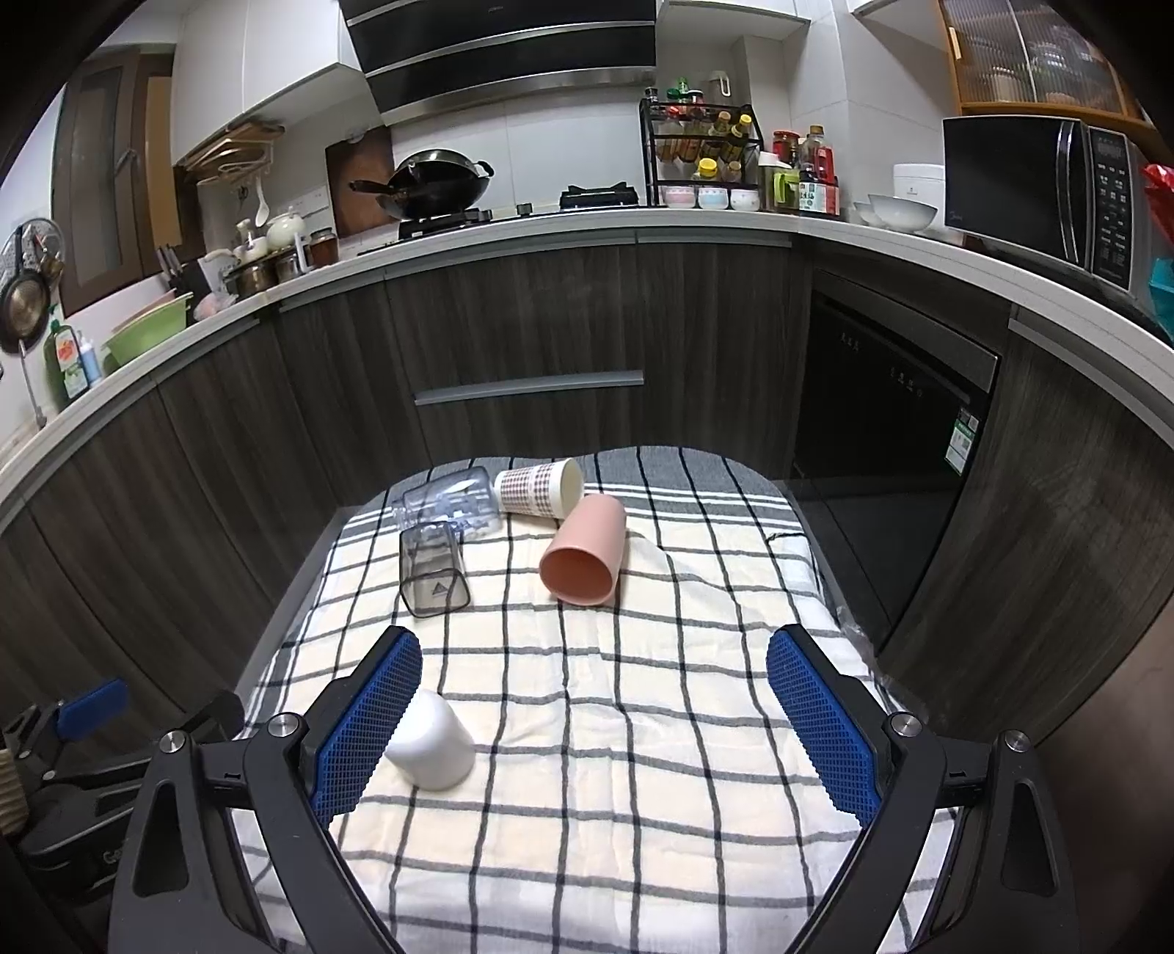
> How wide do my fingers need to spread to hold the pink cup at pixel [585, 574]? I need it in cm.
My estimate is 6.8cm.
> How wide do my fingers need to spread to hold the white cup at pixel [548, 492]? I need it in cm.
My estimate is 5.9cm.
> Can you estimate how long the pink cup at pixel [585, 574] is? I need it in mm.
Roughly 114mm at its longest.
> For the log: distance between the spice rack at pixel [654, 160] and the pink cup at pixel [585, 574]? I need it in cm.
124.1cm
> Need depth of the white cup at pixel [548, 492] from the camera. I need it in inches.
About 19.8in from the camera.
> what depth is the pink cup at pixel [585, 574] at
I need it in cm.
Somewhere near 44.7cm.
